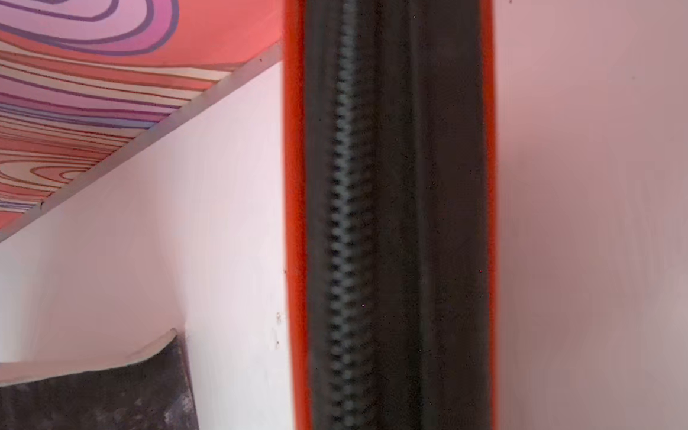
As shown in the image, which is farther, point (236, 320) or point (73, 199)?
point (73, 199)

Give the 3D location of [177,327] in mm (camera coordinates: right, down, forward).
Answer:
(-137, 91, 349)

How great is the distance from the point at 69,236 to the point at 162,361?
276 mm

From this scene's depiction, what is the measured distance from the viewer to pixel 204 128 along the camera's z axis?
0.384 meters

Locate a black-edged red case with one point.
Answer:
[391,284]

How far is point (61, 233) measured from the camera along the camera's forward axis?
528 millimetres

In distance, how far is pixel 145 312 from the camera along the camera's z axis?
38.4 centimetres

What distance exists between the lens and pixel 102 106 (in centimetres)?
44.9

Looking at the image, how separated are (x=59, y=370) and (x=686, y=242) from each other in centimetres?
34.6

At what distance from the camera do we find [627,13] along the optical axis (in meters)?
0.177

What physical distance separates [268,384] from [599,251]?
0.219 metres

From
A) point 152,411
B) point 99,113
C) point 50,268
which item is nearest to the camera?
point 152,411

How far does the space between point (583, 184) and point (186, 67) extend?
35.0 centimetres

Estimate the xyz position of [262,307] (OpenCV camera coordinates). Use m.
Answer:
(-0.056, 0.063, 0.290)

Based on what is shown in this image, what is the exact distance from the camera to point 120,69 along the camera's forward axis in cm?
40.4

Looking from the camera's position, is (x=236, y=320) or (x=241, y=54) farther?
(x=241, y=54)

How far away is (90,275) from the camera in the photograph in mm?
465

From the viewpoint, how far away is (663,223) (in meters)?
0.150
